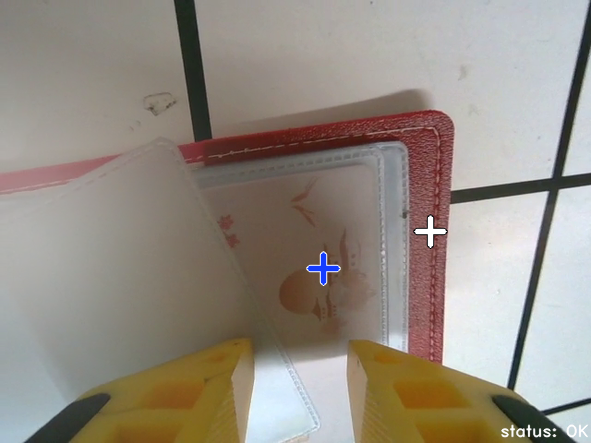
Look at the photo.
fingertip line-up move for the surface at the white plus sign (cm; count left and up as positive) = (-3, +3)
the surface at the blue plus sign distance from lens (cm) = 9
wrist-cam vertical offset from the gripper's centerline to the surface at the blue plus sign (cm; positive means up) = +2
